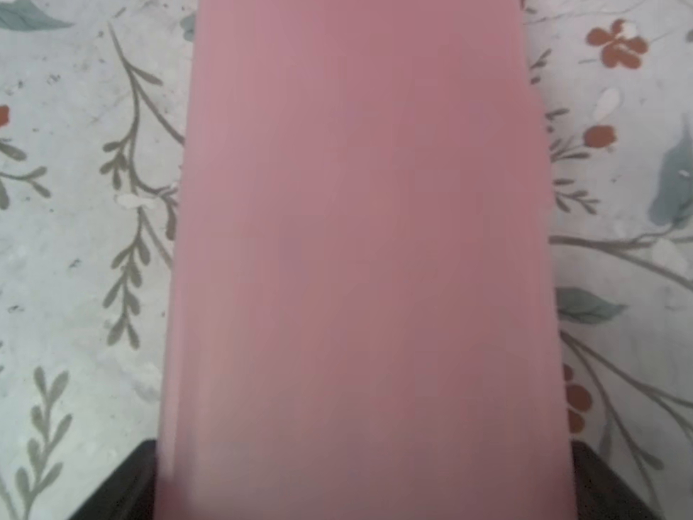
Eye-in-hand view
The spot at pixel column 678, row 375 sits 119 mm from the camera.
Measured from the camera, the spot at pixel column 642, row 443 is 117 mm away.
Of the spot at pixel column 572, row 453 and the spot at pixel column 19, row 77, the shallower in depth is the spot at pixel column 572, row 453.
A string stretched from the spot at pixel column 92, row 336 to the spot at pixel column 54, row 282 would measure 17 mm.
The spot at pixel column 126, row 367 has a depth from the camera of 122 mm.
